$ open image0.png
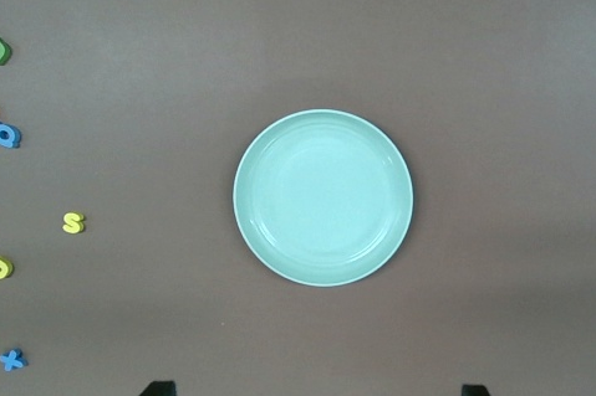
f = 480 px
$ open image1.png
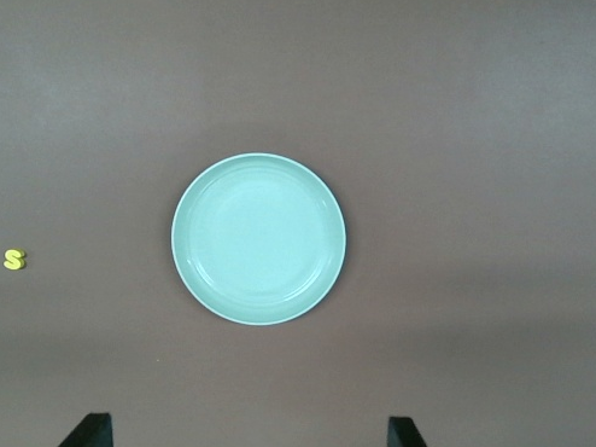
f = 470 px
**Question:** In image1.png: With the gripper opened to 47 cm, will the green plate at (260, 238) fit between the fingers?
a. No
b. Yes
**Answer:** b. Yes

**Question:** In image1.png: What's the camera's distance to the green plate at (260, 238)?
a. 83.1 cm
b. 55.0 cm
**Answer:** b. 55.0 cm

